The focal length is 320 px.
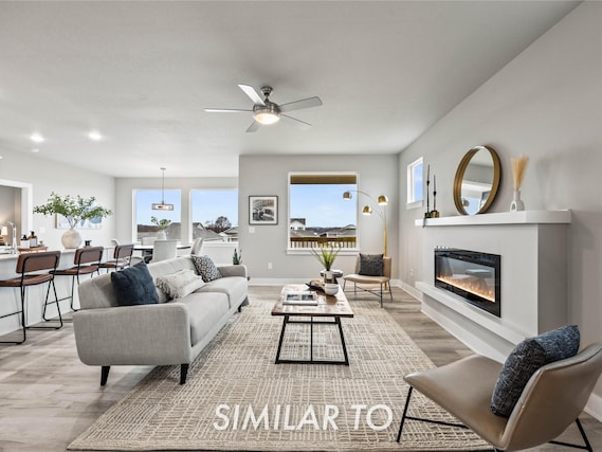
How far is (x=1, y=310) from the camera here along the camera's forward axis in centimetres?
339

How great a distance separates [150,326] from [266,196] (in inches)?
170

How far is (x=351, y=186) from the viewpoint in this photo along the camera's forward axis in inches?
254

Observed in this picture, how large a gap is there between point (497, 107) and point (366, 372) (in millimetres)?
2666

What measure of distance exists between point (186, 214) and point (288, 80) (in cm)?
684

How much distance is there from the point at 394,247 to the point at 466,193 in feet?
9.63

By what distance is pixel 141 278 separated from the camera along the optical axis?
262 cm

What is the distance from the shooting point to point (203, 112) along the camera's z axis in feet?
13.3

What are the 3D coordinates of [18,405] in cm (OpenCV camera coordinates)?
(-186, 119, 212)

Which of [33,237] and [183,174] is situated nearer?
[33,237]

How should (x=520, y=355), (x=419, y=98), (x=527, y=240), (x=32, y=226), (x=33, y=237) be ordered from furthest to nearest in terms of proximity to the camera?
1. (x=32, y=226)
2. (x=33, y=237)
3. (x=419, y=98)
4. (x=527, y=240)
5. (x=520, y=355)

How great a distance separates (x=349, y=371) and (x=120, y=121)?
4224 mm

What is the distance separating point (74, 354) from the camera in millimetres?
2959

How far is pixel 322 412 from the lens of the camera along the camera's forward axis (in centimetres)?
203

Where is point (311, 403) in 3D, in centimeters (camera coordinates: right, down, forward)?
(7, 118, 213)

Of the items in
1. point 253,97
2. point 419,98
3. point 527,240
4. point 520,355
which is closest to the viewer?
point 520,355

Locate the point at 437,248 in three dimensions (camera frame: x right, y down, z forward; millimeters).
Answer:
(1646, 267, 3854)

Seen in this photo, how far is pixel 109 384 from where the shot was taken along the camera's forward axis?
240 cm

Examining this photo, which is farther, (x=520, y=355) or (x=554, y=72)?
(x=554, y=72)

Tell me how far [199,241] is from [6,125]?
10.8ft

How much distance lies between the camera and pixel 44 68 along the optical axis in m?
2.87

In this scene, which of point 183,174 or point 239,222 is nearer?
point 239,222

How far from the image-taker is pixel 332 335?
346 centimetres
